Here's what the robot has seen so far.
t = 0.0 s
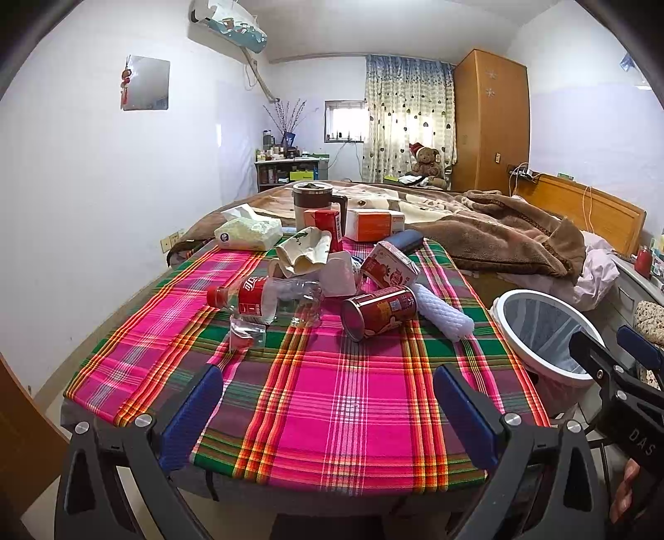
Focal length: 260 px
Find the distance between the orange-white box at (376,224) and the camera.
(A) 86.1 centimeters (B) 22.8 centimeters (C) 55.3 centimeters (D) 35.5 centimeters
(C)
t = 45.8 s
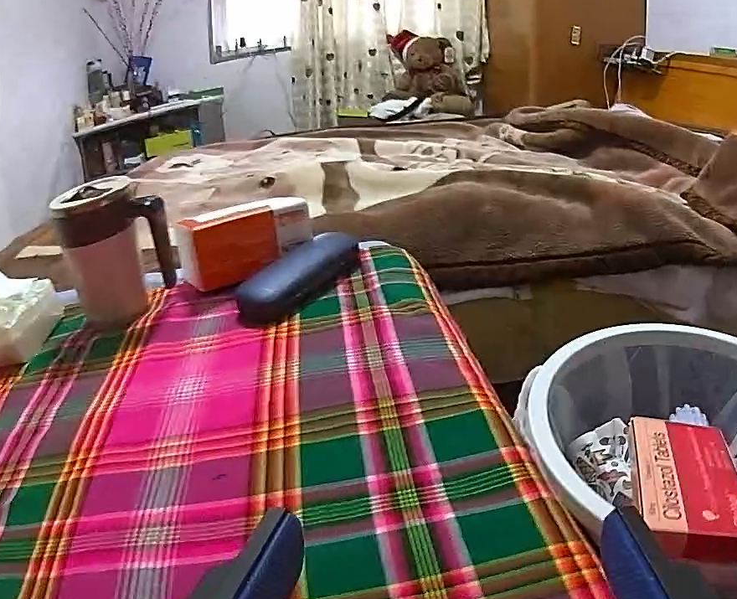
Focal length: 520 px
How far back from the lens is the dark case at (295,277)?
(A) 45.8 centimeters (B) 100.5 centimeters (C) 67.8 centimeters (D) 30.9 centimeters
(A)
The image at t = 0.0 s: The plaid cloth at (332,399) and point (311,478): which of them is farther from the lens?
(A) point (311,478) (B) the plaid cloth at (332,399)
(B)
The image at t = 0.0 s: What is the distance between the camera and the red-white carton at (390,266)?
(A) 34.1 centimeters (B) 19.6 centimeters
(A)
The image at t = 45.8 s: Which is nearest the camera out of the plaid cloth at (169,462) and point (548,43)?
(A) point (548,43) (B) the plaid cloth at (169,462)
(B)
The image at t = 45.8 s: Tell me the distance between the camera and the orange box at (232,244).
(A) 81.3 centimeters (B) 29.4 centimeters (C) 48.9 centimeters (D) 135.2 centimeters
(C)
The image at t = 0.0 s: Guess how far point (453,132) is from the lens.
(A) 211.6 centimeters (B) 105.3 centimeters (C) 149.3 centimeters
(A)
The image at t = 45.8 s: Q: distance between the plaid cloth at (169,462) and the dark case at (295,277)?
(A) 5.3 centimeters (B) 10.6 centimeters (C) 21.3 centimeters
(C)
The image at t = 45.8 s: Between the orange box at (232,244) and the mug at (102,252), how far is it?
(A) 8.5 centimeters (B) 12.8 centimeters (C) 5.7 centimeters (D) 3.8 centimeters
(B)
